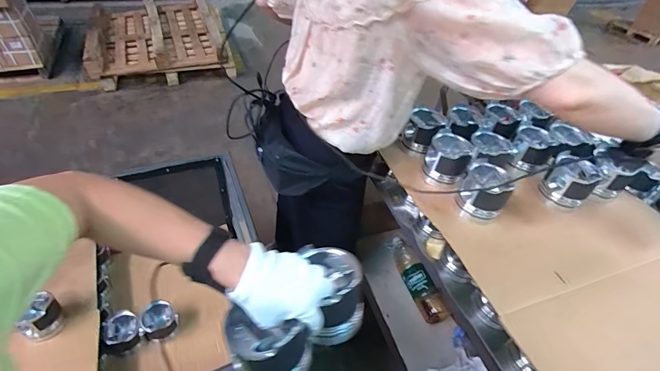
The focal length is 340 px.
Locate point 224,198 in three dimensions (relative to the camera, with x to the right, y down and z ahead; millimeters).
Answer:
(-389, 49, 1267)

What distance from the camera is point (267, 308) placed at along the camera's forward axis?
389mm

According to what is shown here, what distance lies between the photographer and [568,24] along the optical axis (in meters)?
0.47

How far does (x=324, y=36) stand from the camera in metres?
0.67

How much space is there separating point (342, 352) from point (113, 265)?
0.92m

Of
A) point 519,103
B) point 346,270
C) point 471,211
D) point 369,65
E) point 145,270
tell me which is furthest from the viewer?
point 145,270

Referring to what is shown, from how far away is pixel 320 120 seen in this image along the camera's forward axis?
75.5 centimetres

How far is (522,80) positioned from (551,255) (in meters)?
0.41

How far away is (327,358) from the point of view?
4.469 feet

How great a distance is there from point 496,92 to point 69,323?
1.21 m

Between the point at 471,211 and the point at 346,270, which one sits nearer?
the point at 346,270

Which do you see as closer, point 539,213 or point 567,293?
point 567,293

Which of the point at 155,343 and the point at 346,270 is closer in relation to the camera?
the point at 346,270

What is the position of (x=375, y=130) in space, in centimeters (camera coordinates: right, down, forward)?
(9.6, -11.5, 72.0)

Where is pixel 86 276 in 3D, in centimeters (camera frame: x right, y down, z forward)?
(-77.9, 29.1, 109.6)

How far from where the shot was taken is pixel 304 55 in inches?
30.22

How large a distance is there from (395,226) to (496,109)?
608mm

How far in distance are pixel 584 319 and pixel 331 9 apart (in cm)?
71.0

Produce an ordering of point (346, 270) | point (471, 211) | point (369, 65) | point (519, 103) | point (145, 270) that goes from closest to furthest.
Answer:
1. point (346, 270)
2. point (369, 65)
3. point (471, 211)
4. point (519, 103)
5. point (145, 270)

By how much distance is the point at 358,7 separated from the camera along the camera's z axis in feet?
1.86

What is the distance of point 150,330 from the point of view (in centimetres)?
102.9

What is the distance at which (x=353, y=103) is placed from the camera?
69.5 centimetres

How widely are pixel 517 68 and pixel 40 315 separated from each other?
122.7cm
